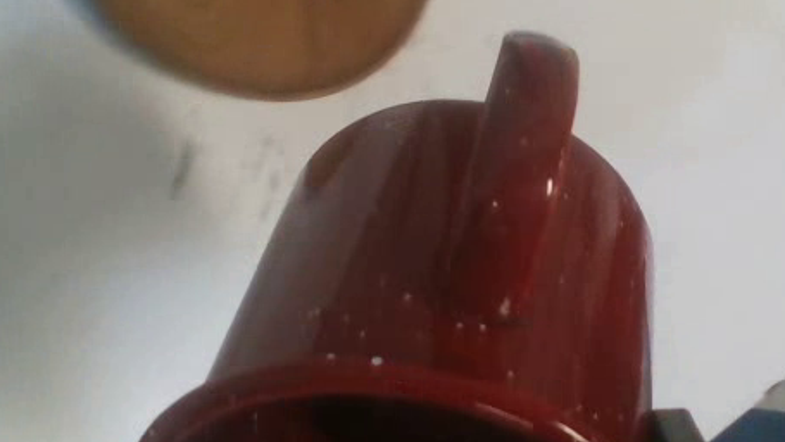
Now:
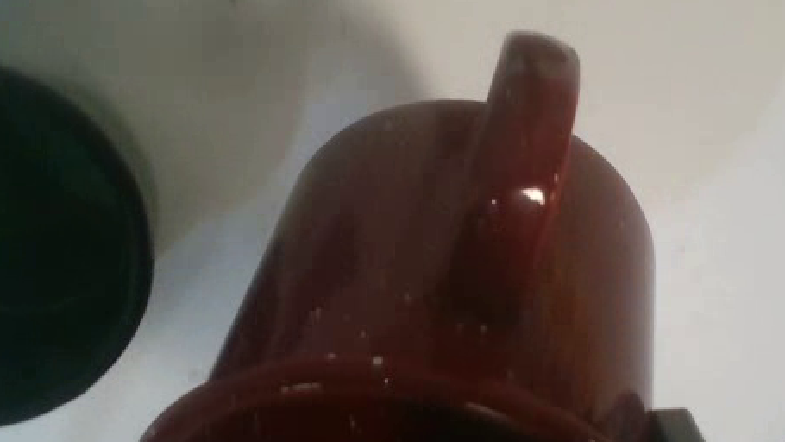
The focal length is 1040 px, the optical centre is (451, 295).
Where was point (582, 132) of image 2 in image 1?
hidden
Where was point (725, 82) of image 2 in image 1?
hidden
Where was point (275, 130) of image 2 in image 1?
out of view
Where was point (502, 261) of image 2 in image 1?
moved
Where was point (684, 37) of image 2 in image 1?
hidden
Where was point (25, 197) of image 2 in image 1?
out of view
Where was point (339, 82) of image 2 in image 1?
[53, 333]
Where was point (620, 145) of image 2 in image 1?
hidden
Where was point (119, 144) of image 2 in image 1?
out of view
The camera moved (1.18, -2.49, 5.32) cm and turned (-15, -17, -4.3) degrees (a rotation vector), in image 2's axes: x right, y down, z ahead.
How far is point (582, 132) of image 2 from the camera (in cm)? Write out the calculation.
Match in image 1: hidden, so can't triangulate
Estimated depth ≈ 34.5 cm
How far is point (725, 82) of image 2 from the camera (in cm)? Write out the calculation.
Match in image 1: hidden, so can't triangulate
Estimated depth ≈ 34.9 cm
